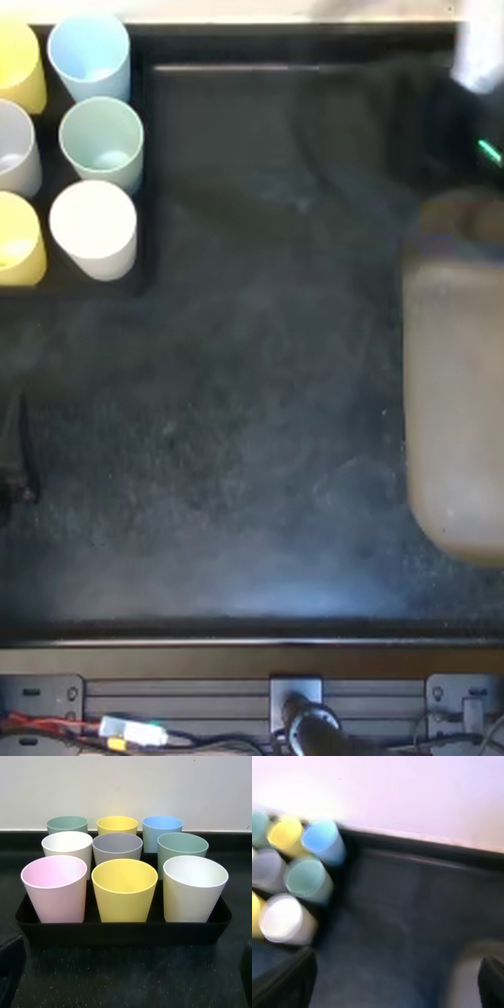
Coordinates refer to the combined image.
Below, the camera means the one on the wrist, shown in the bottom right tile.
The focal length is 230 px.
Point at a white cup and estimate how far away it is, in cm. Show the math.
Location: (283, 918)
Endpoints: (263, 912), (315, 929)
Size in the image = √((315 - 263)² + (929 - 912)²) = 55 px
Actual size ≈ 9.3 cm
Distance = focal length · actual size / size in the image = 230 · 9.3 / 55 = 38.9 cm
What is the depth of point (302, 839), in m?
0.444
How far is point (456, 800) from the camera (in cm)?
34.3
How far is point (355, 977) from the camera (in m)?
0.409
